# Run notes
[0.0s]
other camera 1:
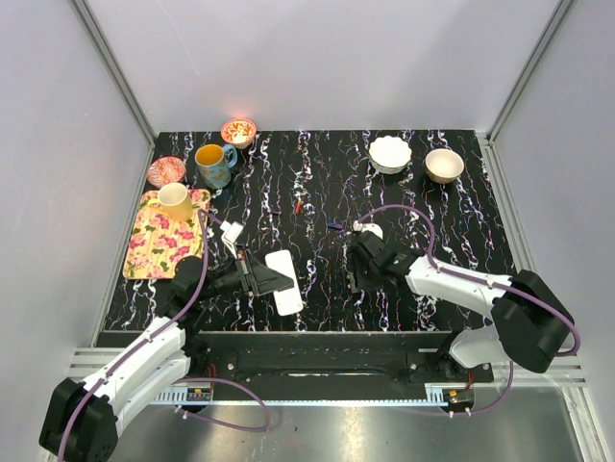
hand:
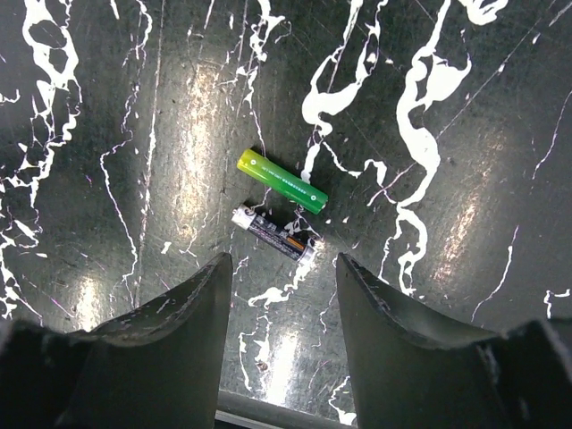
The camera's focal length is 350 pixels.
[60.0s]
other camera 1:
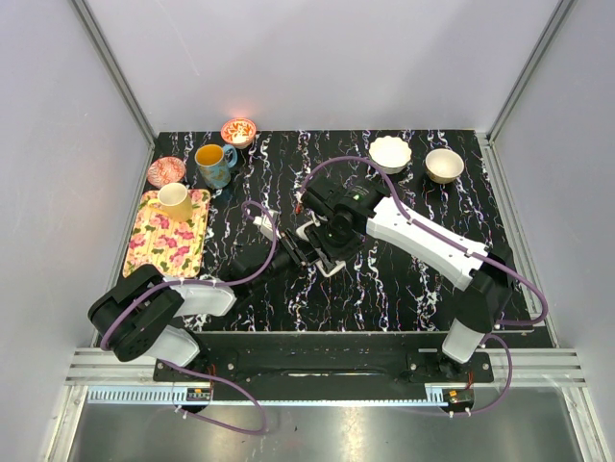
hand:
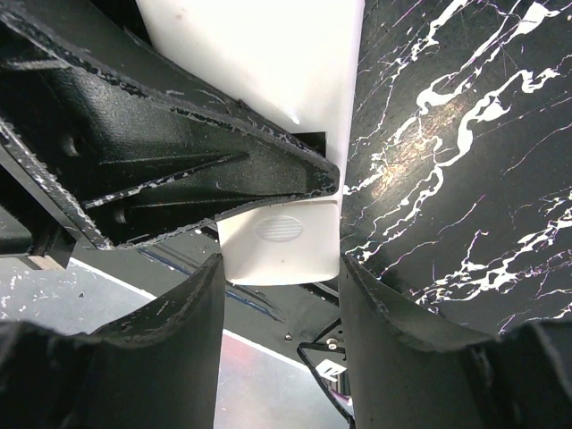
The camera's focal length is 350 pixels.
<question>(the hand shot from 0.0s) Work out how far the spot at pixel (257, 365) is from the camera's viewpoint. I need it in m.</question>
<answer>0.208 metres</answer>
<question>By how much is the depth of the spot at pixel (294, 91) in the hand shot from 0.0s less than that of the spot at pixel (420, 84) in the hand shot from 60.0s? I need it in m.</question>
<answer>0.105 metres</answer>
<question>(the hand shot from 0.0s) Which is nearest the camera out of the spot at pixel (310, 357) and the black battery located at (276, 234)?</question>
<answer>the black battery located at (276, 234)</answer>
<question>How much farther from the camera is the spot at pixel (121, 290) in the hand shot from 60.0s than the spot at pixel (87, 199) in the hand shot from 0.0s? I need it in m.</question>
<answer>0.225 metres</answer>
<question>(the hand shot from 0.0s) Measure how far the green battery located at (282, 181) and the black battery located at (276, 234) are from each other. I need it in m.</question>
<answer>0.026 metres</answer>
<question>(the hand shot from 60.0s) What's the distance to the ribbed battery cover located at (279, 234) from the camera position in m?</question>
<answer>0.142 metres</answer>
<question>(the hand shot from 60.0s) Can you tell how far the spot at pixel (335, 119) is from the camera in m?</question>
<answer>0.105 metres</answer>
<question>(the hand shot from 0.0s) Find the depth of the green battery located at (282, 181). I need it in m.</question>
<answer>0.156 metres</answer>
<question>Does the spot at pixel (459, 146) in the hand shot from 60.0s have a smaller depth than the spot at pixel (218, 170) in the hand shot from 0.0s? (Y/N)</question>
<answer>N</answer>
